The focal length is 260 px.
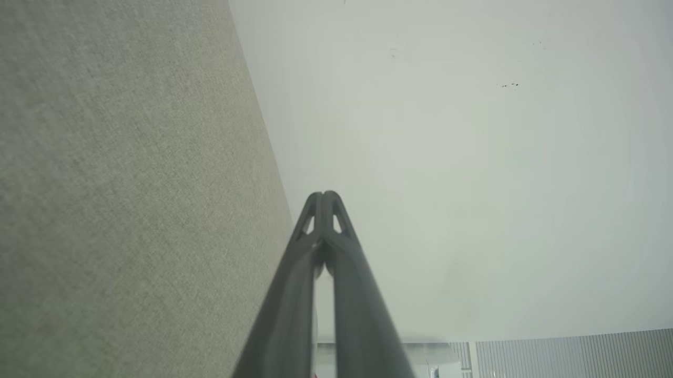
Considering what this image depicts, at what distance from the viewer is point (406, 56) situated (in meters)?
0.545

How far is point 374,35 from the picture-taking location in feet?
1.730

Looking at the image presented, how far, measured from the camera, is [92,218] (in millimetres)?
132

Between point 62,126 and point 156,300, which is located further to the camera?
point 156,300

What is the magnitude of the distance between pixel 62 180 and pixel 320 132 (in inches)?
21.73

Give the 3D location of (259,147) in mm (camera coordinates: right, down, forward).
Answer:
(-103, -46, 343)

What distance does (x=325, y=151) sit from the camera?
0.677m

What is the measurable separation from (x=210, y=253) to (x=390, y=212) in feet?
2.042

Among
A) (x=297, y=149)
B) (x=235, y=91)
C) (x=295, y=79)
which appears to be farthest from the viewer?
(x=297, y=149)

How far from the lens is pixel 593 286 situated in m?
0.832

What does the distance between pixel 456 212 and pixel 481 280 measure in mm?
343

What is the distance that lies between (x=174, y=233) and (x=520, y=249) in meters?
0.957

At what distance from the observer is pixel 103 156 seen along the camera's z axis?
0.458 feet

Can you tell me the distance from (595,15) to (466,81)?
9.99 inches

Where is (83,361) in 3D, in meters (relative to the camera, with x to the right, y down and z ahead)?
(-0.133, 0.095, 0.124)

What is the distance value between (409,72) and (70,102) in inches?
22.22

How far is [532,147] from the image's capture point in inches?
24.71

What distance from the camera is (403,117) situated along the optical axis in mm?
618

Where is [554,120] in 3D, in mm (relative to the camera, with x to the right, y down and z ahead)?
(506, -143, 585)

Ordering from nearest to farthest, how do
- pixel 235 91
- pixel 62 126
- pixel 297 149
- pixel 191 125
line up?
pixel 62 126
pixel 191 125
pixel 235 91
pixel 297 149

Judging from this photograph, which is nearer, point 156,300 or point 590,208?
point 156,300

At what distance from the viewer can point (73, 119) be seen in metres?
0.125
